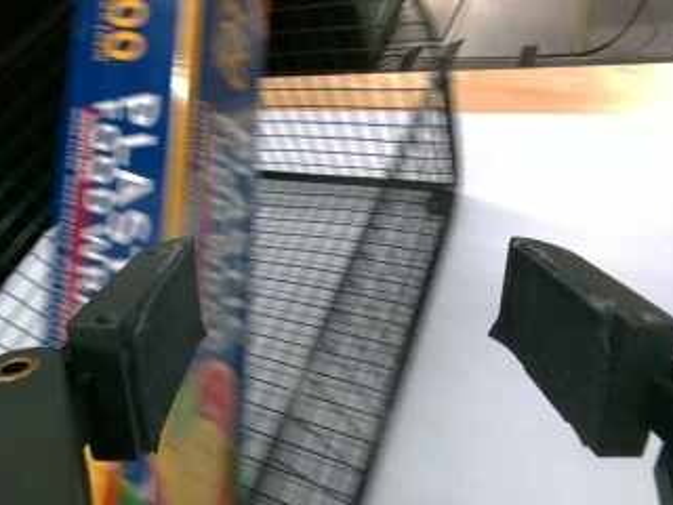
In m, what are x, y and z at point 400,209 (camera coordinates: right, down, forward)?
(0.041, -0.028, 0.297)

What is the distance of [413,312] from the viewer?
0.251m

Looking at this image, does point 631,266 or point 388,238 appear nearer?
point 631,266

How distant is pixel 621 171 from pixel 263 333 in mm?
231

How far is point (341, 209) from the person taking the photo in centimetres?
31.4

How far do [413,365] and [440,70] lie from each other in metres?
0.151

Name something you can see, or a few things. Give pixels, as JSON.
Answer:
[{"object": "wrap box", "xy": [127, 190]}]

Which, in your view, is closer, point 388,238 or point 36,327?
point 388,238

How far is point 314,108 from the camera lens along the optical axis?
1.291ft

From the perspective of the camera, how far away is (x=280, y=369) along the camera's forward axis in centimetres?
25.7

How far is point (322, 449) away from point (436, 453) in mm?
54

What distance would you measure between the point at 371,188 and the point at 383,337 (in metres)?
0.115

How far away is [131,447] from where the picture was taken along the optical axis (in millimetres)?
67

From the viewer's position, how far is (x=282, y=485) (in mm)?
217

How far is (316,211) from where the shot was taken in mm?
322

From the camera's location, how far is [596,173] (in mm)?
274

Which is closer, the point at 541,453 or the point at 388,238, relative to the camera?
the point at 541,453

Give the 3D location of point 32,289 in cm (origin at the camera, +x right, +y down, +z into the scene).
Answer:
(-25.1, 3.0, 36.7)
